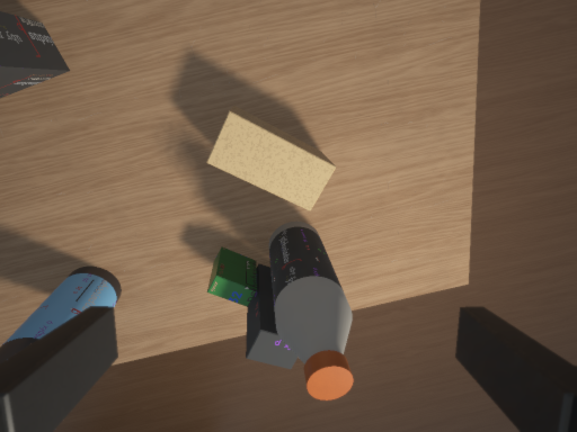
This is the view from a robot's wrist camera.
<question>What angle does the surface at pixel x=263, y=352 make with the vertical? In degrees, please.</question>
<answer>90°</answer>
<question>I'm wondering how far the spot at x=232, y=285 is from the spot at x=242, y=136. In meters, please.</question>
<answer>0.147 m</answer>
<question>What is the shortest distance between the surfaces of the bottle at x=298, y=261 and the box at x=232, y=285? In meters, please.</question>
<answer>0.018 m</answer>
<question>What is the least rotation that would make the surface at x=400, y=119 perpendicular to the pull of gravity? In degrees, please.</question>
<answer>0°</answer>
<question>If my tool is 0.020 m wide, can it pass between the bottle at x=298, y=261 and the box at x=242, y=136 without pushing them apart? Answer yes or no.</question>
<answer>yes</answer>
